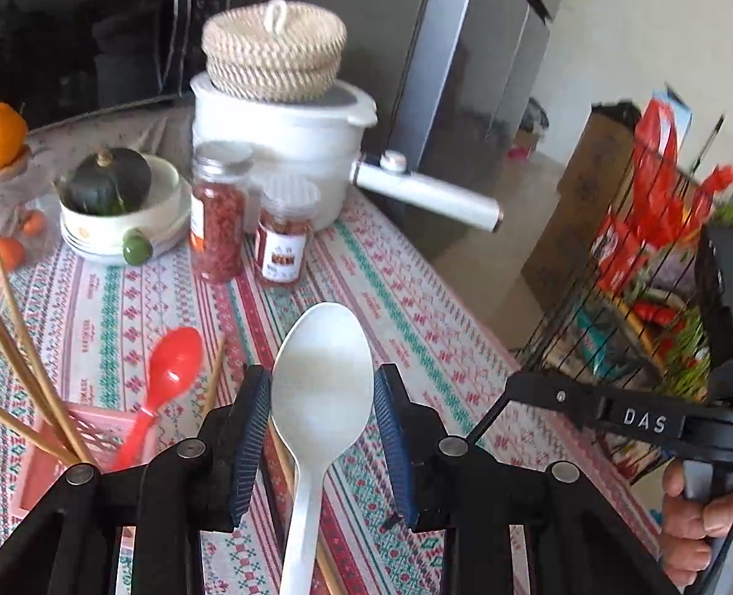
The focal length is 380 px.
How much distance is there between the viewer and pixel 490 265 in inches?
48.11

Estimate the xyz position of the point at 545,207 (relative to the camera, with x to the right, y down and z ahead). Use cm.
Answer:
(97.5, -47.0, 185.1)

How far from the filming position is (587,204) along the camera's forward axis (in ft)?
3.039

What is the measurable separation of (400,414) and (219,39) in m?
0.372

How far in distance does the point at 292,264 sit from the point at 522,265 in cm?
112.0

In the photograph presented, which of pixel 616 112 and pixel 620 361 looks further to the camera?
pixel 616 112

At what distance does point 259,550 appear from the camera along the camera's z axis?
215mm

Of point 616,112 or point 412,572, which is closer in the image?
point 412,572

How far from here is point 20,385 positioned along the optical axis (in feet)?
0.735

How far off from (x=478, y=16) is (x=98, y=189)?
604 mm

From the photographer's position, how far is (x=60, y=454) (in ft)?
0.466

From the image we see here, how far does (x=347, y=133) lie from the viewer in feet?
1.309

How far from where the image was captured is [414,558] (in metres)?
0.237

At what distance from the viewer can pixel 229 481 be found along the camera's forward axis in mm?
70

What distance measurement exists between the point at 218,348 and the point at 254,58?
0.279m

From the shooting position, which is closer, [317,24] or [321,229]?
[317,24]

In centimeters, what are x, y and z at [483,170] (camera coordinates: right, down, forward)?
(36.0, -37.5, 106.5)

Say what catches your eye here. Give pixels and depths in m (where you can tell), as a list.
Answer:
- wire rack (644, 264)
- microwave (69, 35): 0.276 m
- pink slotted basket (92, 438): 0.175 m
- green squash (112, 196): 0.320 m
- white plastic spoon (320, 406): 0.129 m
- red spoon (162, 381): 0.167 m
